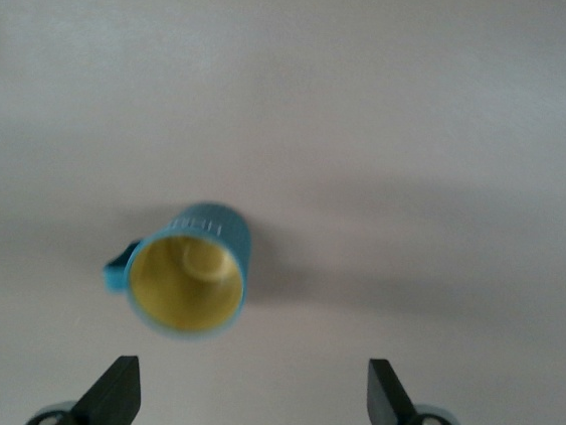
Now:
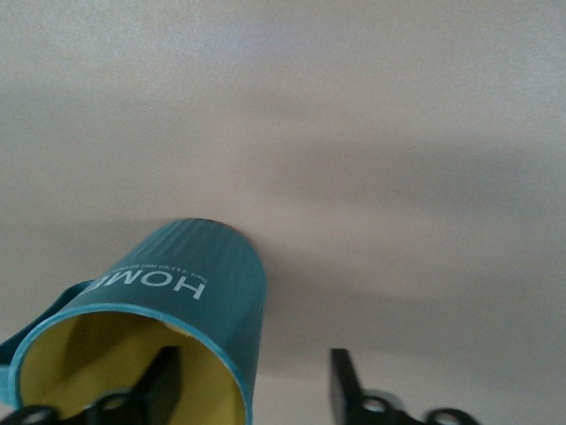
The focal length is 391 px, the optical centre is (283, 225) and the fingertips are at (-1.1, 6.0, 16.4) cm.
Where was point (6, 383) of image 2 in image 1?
[118, 277]
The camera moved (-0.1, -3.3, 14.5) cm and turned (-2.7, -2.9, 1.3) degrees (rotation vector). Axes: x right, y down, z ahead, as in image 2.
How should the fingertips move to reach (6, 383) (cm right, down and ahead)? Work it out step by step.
In image 1: (118, 277)
Lens distortion: small
Corrected for the turn = (118, 277) rotated by (2.7, 2.9, -1.3) degrees = (143, 261)
Shift in x = 143 - 6 = 137 px
Pixels from centre = 143 - 283 = -140 px
Depth = (focal length × move right - pixels from centre × move ahead) / shift = (391 × (-0.1) - (-140) × 14.5) / 137 = (-39.1 - (-2030)) / 137 = 1990.9 / 137 = 14.5 cm
Right of the camera = (x - centre x) × depth / focal length = (6 - 283) × 14.5 / 391 = -10.3 cm
Down from the camera = (y - centre y) × depth / focal length = (383 - 225) × 14.5 / 391 = 5.9 cm
From the fingertips = (right, down, depth) - fingertips = (-10.3, 5.9, 14.5) - (-1.1, 6.0, 16.4) = (-9.2, -0.1, -1.9) cm
Would closing now pinch that exact spot? no
